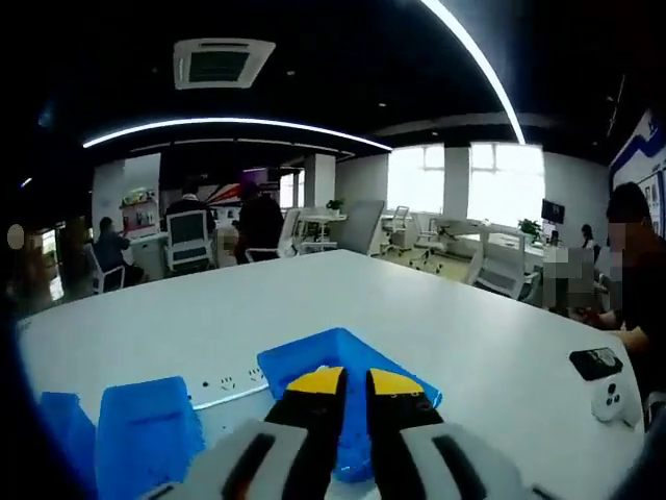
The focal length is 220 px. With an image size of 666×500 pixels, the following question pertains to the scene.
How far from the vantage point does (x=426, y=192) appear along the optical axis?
175.99 inches

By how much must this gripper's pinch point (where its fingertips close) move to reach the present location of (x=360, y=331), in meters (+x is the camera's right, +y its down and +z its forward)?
(0.022, 0.056, 0.255)

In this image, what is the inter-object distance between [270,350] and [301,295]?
29.8 centimetres

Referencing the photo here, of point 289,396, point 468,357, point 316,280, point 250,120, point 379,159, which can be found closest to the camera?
point 289,396

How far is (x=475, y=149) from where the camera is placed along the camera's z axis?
138.67 inches

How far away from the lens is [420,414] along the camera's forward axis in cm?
7.0

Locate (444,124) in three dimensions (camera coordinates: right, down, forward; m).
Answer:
(1.765, -2.727, 3.119)

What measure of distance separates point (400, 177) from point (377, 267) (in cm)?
476.4

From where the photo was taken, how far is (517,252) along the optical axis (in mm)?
1321

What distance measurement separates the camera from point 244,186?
1.746 metres

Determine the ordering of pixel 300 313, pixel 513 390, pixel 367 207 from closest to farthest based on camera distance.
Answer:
pixel 513 390, pixel 300 313, pixel 367 207

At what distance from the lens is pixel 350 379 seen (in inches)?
10.24

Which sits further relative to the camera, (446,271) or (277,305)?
(446,271)

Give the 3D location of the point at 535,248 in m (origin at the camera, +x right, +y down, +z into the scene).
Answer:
(1.915, -0.239, 1.654)

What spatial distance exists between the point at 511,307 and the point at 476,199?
4273 millimetres

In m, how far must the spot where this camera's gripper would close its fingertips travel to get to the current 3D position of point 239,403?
0.183

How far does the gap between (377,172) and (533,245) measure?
408.4 centimetres

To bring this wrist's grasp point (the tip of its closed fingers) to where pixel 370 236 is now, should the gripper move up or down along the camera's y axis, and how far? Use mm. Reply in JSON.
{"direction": "up", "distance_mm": 247}

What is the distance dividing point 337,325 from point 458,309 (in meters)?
0.277

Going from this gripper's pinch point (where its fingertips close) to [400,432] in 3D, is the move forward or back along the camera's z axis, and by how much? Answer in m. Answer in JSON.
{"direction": "back", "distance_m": 0.064}

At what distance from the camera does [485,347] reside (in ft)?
1.028

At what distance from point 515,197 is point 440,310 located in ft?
14.196

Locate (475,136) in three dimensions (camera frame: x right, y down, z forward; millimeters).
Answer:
(2558, -2746, 3317)

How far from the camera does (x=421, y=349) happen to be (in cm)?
32.4

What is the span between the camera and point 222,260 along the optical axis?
212.5 cm
